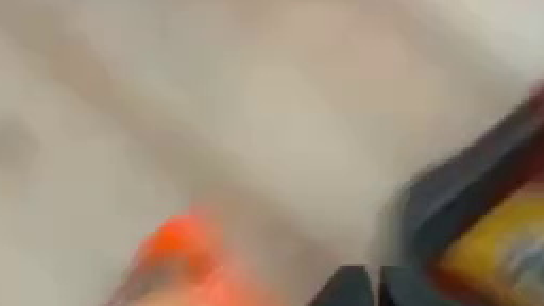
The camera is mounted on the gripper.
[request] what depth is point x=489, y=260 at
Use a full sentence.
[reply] Measured from the camera, point x=489, y=260 is 7.9 inches away.
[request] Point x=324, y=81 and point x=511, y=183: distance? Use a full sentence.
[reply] The distance from point x=324, y=81 to point x=511, y=183 is 3.8 inches.
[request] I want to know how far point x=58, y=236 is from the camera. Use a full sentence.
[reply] From the viewpoint of this photo, point x=58, y=236 is 10.6 inches away.
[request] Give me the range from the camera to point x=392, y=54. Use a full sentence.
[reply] From where the picture was taken, point x=392, y=54 is about 11.1 inches away.
